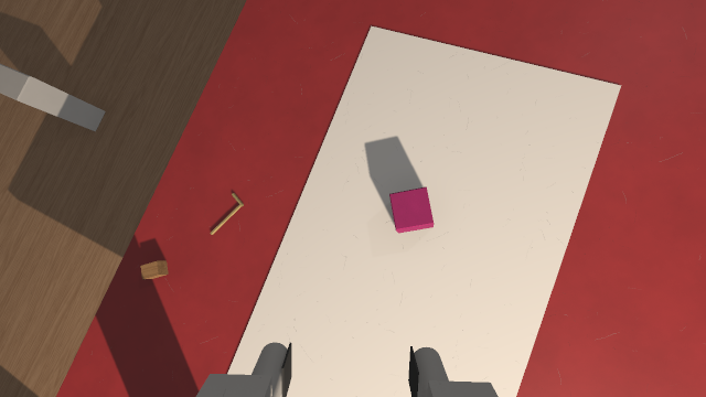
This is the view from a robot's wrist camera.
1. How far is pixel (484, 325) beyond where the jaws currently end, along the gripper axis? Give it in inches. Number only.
8.6
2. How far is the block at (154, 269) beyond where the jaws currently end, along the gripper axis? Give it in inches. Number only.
11.7
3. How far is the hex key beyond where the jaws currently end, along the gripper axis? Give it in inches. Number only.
12.6
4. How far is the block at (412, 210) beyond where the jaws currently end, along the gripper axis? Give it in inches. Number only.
9.4
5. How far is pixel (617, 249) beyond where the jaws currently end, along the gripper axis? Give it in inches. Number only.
8.9
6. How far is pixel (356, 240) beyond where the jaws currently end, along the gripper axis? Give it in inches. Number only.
11.0
